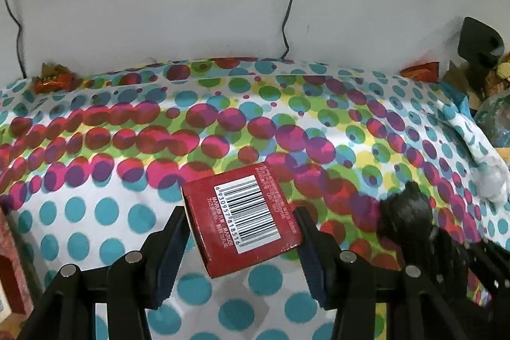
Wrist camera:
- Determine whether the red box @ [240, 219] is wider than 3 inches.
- no
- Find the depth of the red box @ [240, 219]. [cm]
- The camera is 9.8 centimetres from the red box @ [240, 219].
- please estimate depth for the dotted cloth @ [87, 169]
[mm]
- Around 184 millimetres.
